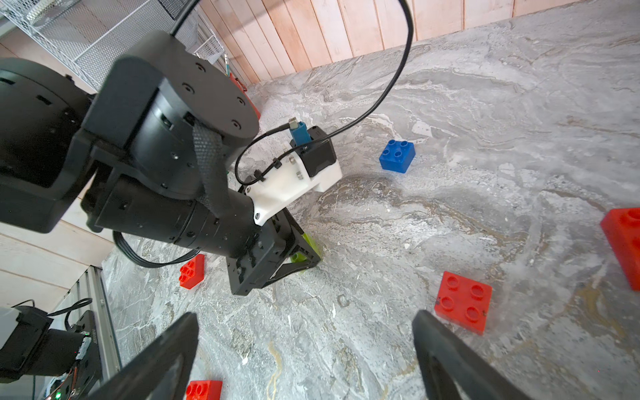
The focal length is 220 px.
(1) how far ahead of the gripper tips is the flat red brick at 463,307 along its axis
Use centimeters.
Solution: approx. 5.8 centimeters
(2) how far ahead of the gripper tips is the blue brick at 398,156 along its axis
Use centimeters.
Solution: approx. 20.6 centimeters
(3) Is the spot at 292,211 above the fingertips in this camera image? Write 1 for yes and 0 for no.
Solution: 1
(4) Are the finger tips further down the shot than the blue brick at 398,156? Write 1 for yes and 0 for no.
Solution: 1
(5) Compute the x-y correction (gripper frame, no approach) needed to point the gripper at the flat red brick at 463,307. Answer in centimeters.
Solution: 12.0 centimeters right, 6.0 centimeters down
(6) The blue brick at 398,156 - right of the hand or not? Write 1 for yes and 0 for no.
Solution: 1
